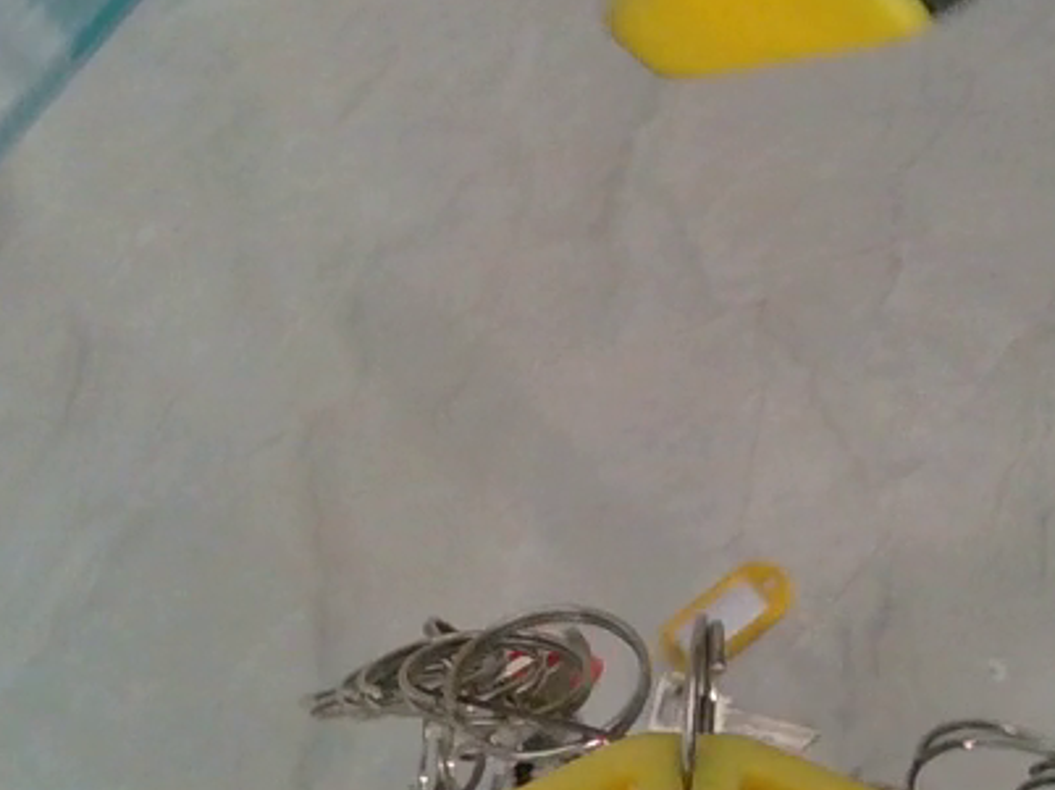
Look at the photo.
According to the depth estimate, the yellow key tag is 34.0 cm from the camera.
